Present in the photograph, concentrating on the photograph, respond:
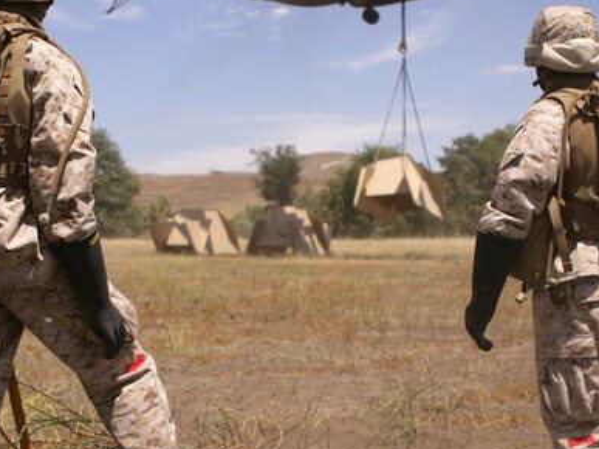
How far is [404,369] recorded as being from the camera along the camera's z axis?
258 inches

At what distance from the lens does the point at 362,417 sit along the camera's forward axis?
193 inches

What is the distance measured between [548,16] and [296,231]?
21.9 metres

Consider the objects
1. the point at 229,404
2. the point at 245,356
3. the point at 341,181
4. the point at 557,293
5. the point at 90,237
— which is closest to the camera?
the point at 90,237

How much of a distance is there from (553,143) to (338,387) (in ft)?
11.1

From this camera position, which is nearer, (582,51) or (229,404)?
(582,51)

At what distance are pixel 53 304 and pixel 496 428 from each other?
3.11 meters

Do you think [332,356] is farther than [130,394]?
Yes

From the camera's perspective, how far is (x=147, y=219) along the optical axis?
52.1 m

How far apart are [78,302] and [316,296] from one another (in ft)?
30.5

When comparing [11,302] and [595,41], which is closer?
[11,302]

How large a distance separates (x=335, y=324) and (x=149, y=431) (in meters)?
6.59

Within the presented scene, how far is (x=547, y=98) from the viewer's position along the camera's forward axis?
9.76ft

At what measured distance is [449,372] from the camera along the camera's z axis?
6.45 meters

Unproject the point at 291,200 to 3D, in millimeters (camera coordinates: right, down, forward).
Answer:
(-527, -1466, 50088)

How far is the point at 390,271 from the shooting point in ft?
57.2

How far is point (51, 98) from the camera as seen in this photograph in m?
2.40

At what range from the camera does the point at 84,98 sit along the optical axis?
2478 mm

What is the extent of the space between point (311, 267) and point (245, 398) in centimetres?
1351

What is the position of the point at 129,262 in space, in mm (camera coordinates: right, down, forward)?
(-4229, 938, 20150)

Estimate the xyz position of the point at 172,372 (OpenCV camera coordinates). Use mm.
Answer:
(-978, 1131, 6265)

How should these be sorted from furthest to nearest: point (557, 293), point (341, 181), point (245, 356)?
1. point (341, 181)
2. point (245, 356)
3. point (557, 293)

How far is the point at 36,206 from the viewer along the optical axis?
2403 mm
